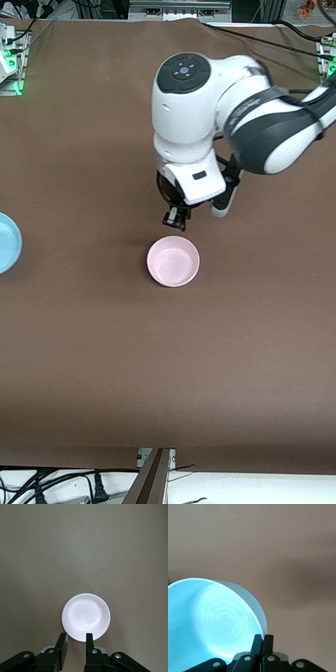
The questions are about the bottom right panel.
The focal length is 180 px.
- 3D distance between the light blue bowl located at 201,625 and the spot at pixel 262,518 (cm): 26.8
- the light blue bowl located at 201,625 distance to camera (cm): 21.0
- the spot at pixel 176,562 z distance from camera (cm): 47.0
